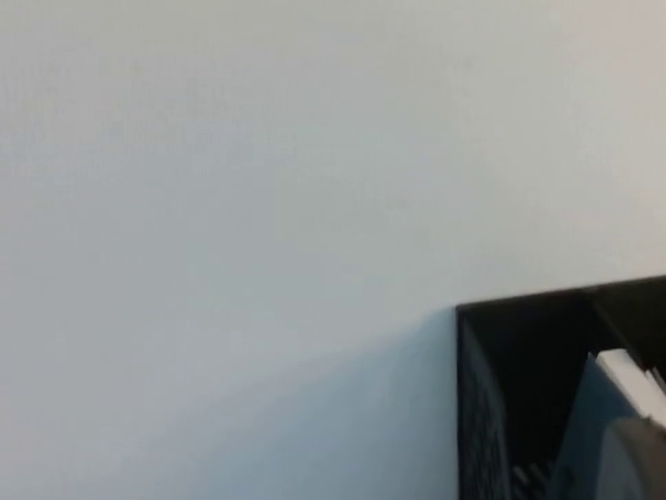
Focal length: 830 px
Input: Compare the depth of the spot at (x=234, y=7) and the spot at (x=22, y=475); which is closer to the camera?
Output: The spot at (x=234, y=7).
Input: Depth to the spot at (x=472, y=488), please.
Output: 55.8 centimetres.
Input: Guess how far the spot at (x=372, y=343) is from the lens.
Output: 54.5 centimetres.
